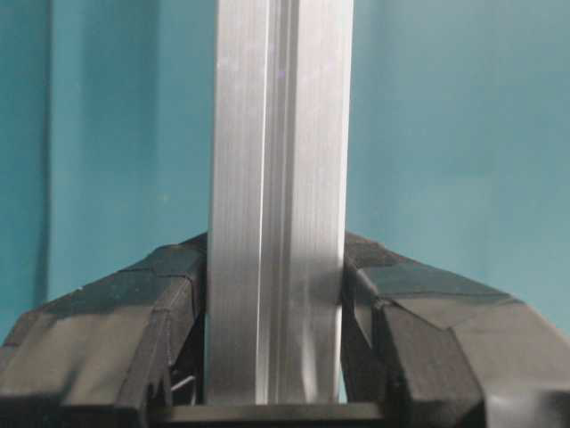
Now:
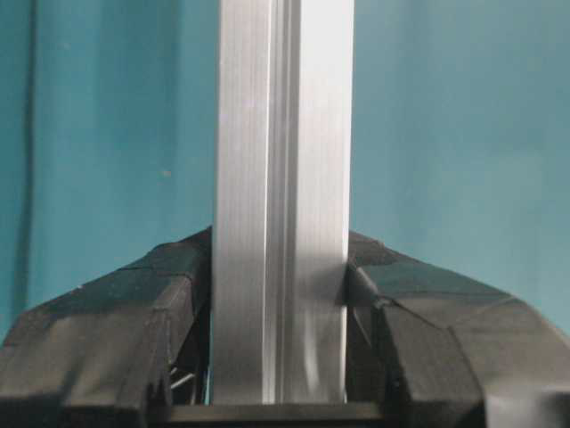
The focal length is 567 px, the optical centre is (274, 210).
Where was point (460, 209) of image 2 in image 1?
[422, 241]
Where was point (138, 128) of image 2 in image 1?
[150, 175]
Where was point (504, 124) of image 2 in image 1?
[456, 169]
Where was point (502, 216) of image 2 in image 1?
[457, 246]
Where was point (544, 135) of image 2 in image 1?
[490, 178]
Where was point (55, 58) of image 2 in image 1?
[82, 118]
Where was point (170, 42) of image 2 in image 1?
[177, 104]
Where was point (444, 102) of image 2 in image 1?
[406, 151]
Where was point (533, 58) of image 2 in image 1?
[479, 114]
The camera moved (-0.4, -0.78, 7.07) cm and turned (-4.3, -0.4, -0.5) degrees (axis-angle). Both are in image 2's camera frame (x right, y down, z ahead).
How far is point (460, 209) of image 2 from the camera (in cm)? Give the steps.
In image 1: (422, 241)
Lens distortion: small
Without the rotation = (422, 241) rotated by (4.3, 0.4, 0.5) degrees = (426, 200)
Parallax in x = 426 - 460 = -34 px
Pixels from centre = 426 - 274 = 152 px
Depth = (focal length * move right - pixels from centre * move ahead) / parallax = (567 * (-0.4) - 152 * 7.07) / (-34) = (-226.8 - 1074.64) / (-34) = -1301.44 / (-34) = 38.3 cm
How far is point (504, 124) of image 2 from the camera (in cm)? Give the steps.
In image 1: (456, 169)
Lens distortion: small
Without the rotation = (456, 169) rotated by (4.3, 0.4, 0.5) degrees = (462, 127)
Parallax in x = 462 - 504 = -42 px
Pixels from centre = 462 - 274 = 188 px
Depth = (focal length * move right - pixels from centre * move ahead) / parallax = (567 * (-0.4) - 188 * 7.07) / (-42) = (-226.8 - 1329.16) / (-42) = -1555.96 / (-42) = 37.0 cm
